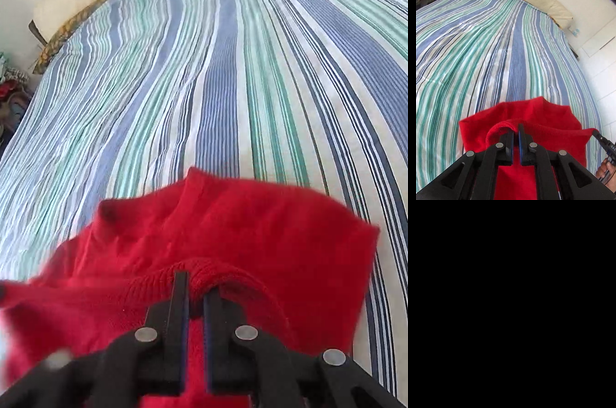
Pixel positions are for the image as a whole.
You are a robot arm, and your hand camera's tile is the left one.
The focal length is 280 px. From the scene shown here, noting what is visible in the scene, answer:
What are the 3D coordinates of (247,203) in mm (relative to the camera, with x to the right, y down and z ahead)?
(37, 0, 232)

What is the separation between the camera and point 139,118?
0.462m

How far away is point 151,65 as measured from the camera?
698mm

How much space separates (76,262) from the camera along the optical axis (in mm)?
330

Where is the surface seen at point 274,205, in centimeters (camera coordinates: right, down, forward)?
(5.6, 0.1, 22.0)

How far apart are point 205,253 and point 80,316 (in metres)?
0.117

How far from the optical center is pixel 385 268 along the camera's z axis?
15.9 cm

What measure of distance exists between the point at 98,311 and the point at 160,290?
0.063 metres

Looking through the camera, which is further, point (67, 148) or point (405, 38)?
point (67, 148)

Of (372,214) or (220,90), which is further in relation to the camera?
(220,90)

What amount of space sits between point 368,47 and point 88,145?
0.505 m

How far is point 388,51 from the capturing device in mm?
243

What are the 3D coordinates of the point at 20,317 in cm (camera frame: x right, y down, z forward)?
(-18.7, 11.7, 22.8)

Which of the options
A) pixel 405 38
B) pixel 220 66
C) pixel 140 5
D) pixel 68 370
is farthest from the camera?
pixel 140 5

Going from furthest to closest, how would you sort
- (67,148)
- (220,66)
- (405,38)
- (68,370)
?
(67,148)
(220,66)
(405,38)
(68,370)

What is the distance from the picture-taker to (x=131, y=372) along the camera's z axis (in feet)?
0.195

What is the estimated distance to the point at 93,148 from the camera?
1.653 feet

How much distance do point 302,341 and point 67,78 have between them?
1369 millimetres

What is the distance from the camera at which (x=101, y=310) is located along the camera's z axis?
0.634 ft

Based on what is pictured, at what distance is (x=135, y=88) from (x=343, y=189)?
571 millimetres

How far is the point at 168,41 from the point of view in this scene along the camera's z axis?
731mm

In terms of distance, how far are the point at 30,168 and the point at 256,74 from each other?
69.9 cm

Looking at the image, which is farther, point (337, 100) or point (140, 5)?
point (140, 5)
